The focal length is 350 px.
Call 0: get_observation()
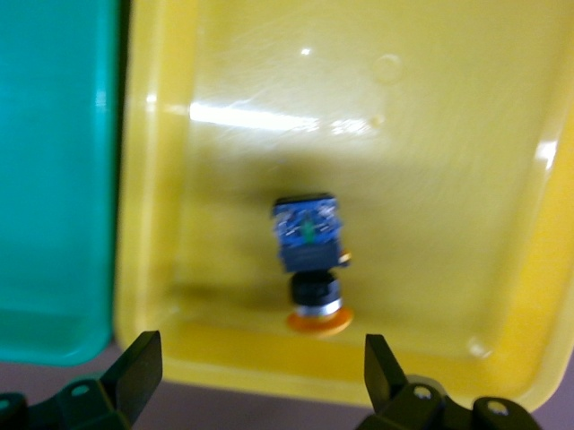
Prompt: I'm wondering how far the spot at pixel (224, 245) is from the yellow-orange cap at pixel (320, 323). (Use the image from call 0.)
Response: 3.0 in

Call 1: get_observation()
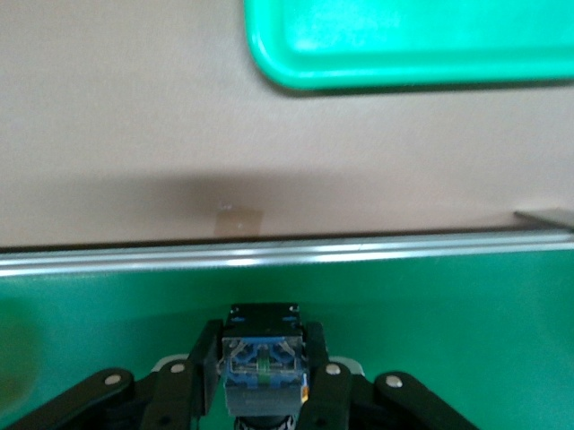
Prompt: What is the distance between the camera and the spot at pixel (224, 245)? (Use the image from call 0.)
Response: 8.6 in

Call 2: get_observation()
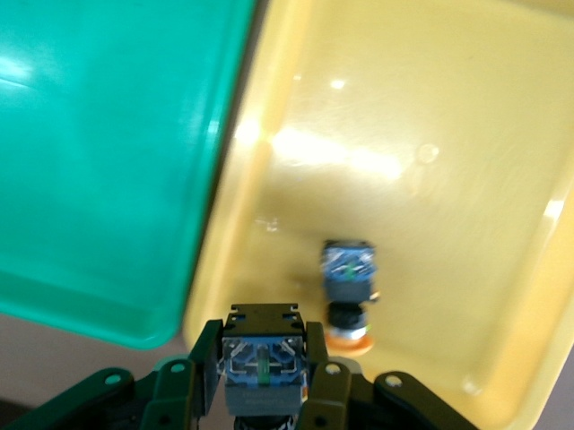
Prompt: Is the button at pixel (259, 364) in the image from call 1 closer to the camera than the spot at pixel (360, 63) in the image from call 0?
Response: Yes

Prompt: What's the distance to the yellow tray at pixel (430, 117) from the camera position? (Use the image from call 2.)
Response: 9.8 in

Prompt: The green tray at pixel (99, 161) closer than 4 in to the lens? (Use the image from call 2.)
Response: No

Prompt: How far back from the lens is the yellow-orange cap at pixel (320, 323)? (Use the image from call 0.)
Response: 7.8 in

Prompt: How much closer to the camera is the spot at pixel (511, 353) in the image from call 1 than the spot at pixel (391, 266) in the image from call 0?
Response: 1.5 in

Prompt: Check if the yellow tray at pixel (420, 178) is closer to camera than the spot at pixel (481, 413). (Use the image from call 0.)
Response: No

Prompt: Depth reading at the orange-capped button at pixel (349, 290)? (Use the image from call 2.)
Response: 9.5 in

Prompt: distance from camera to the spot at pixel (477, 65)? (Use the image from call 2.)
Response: 9.5 in

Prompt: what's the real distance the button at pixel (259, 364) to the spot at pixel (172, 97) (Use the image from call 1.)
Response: 6.3 in

